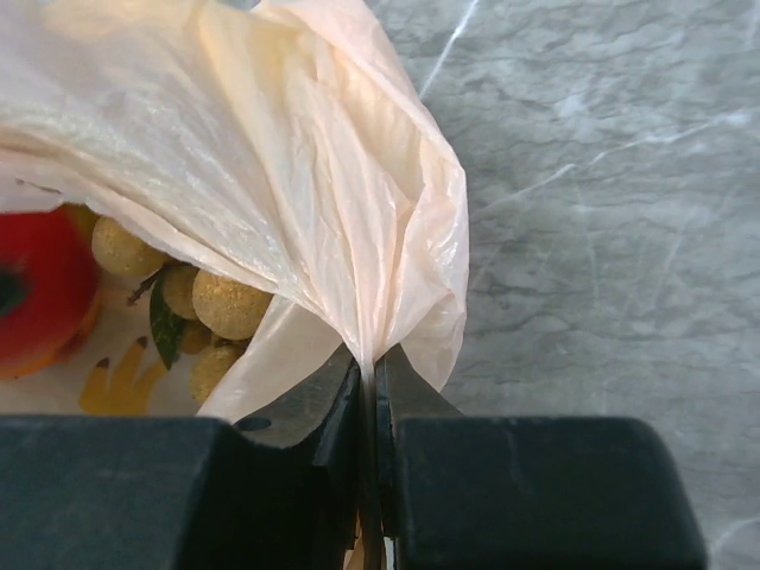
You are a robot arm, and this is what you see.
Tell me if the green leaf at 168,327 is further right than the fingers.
no
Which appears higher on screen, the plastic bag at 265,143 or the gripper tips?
The plastic bag at 265,143.
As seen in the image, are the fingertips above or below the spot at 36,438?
Above.
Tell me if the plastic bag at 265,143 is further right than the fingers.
no
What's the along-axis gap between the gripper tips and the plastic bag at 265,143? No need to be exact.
Approximately 6 centimeters.
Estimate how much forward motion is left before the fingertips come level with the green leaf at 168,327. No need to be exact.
5 centimeters.
